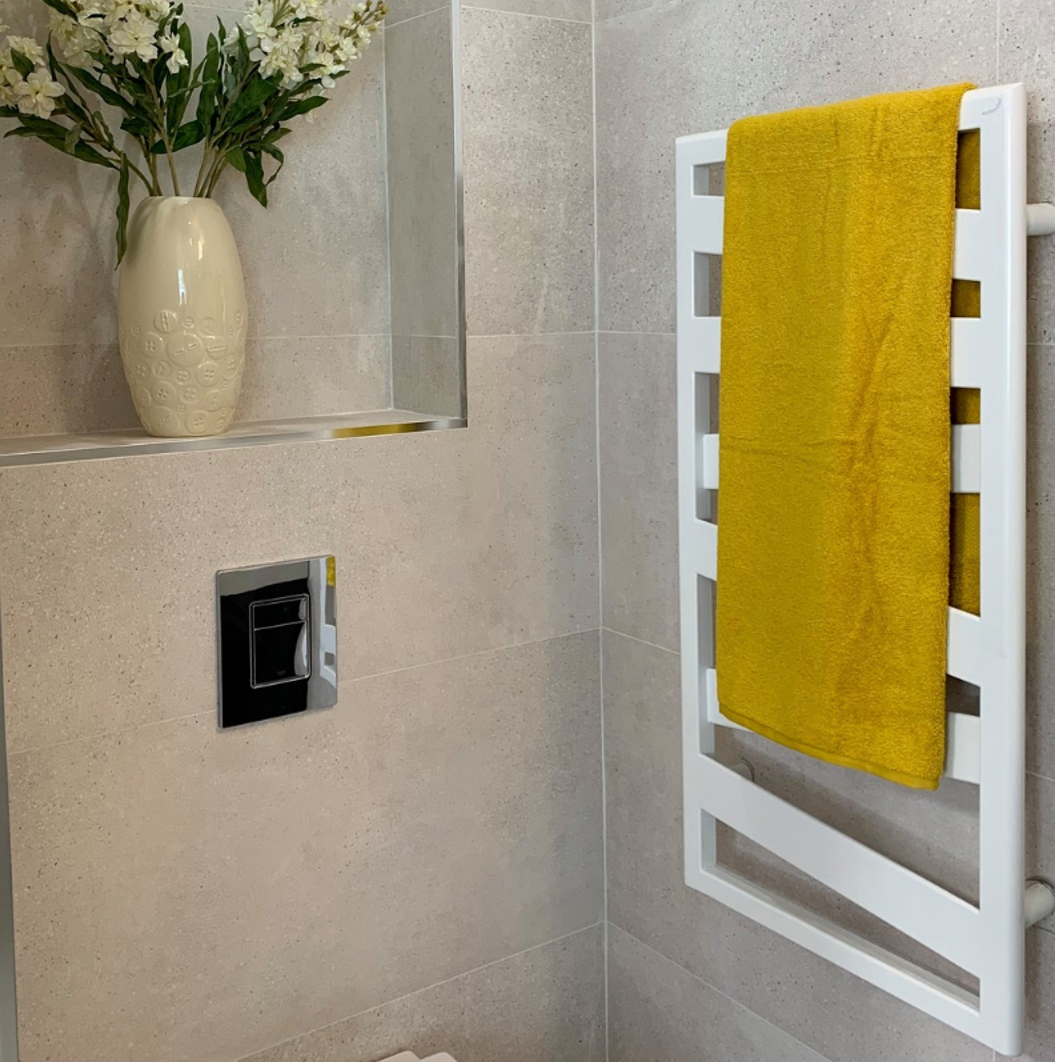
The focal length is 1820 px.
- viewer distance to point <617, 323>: 2.45 m
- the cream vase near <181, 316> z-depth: 2.14 m
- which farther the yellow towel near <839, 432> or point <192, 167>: point <192, 167>
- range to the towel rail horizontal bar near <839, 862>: 2.07 m
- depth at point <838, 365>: 1.95 m
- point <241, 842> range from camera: 2.23 m
